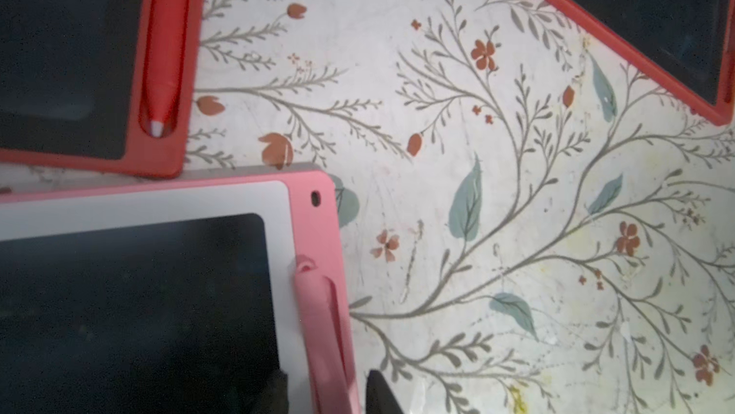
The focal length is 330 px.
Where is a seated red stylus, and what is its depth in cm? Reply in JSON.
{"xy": [164, 21], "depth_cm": 9.7}
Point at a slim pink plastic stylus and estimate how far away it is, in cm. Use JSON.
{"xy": [322, 315], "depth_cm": 10.1}
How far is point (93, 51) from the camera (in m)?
0.091
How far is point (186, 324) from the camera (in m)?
0.093
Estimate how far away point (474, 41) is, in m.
0.135
